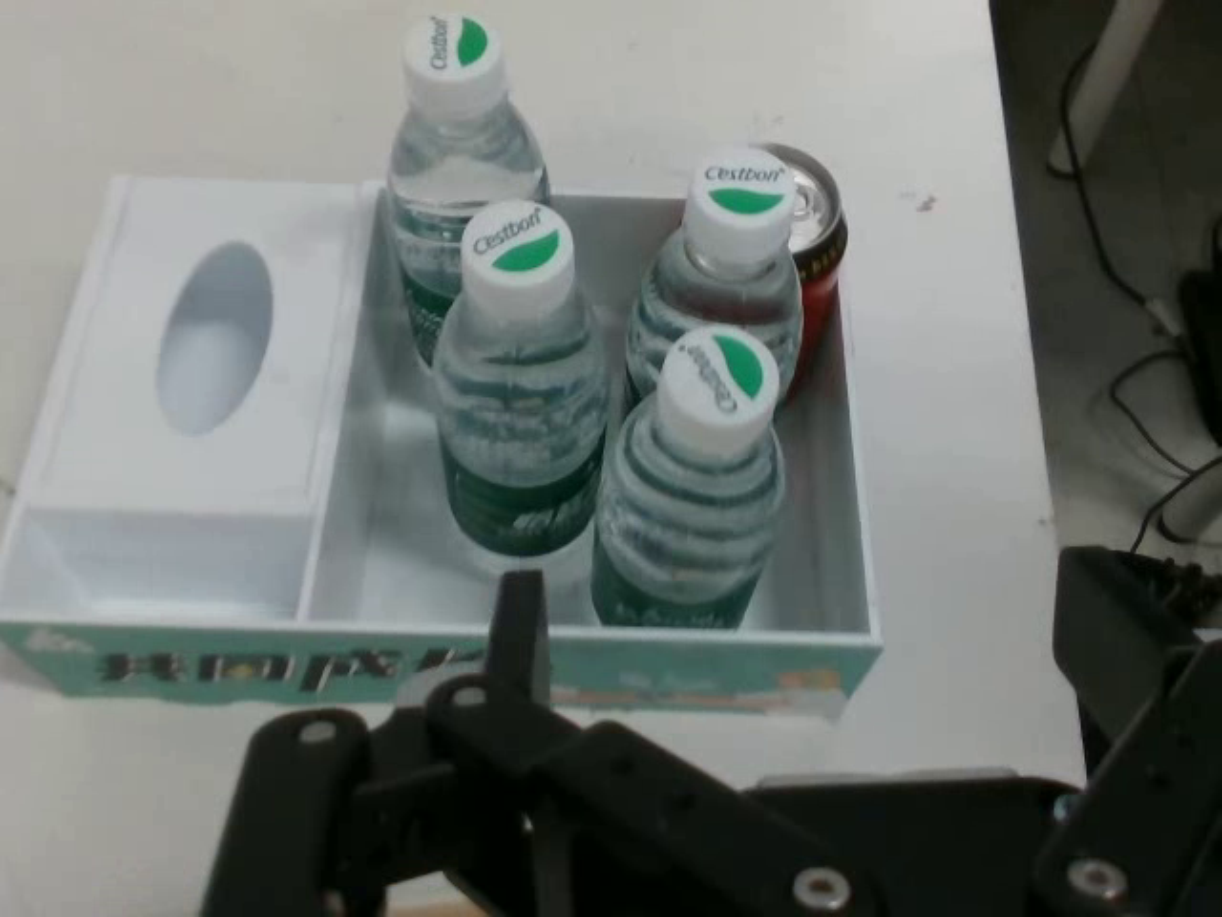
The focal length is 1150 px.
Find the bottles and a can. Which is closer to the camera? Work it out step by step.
Bottles: pixel (518, 383), depth ≈ 35.1 cm
Can: pixel (820, 213), depth ≈ 42.9 cm
Comparison: 35.1 < 42.9
Answer: bottles
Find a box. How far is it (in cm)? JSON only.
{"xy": [193, 660], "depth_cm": 40.4}
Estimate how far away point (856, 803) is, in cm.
11.7
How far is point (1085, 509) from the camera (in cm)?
112.8
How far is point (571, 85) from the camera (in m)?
0.623
